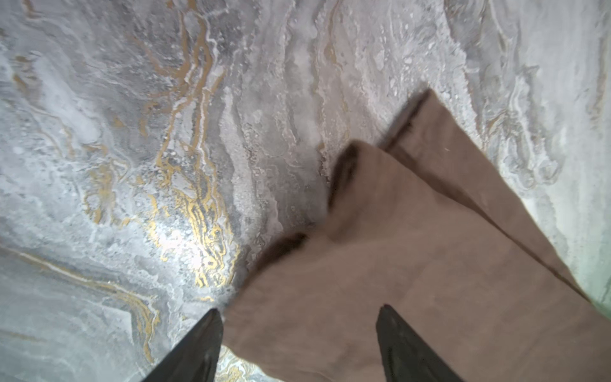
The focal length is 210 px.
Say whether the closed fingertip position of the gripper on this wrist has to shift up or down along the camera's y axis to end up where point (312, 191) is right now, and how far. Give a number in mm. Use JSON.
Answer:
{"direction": "up", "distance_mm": 55}

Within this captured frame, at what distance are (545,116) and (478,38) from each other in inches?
3.69

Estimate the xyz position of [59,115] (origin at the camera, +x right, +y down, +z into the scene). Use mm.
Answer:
(-119, -38, 106)

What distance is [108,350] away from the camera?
13.5cm

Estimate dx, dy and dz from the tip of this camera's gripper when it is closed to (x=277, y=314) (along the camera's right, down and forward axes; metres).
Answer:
(-0.015, 0.028, 0.060)

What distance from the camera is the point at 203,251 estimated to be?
136mm

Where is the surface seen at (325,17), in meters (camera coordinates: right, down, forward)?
(0.016, -0.098, 0.125)

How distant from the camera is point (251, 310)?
0.150m

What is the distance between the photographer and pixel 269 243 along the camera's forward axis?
145mm

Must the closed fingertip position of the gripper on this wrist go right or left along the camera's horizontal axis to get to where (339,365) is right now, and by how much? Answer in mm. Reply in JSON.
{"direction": "right", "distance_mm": 34}

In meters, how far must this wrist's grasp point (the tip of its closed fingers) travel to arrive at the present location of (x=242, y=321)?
0.074

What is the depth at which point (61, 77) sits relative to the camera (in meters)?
0.104

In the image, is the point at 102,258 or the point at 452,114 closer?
the point at 102,258

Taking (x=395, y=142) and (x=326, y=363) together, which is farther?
(x=326, y=363)

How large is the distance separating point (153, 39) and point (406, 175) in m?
0.167

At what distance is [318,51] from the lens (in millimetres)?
128

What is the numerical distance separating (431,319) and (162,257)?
22.0cm

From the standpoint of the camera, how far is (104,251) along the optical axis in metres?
0.123

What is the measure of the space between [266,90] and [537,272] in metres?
0.294

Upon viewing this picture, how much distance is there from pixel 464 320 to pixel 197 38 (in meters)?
0.292

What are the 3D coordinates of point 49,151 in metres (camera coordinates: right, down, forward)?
(-0.126, -0.022, 0.108)

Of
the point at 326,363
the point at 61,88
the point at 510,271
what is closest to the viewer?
the point at 61,88

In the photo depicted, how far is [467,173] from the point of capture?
0.171m

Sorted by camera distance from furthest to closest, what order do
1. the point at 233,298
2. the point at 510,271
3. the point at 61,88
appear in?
1. the point at 510,271
2. the point at 233,298
3. the point at 61,88

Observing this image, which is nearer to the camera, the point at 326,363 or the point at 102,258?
the point at 102,258

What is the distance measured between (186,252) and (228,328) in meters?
0.059

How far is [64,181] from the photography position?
11.2 centimetres
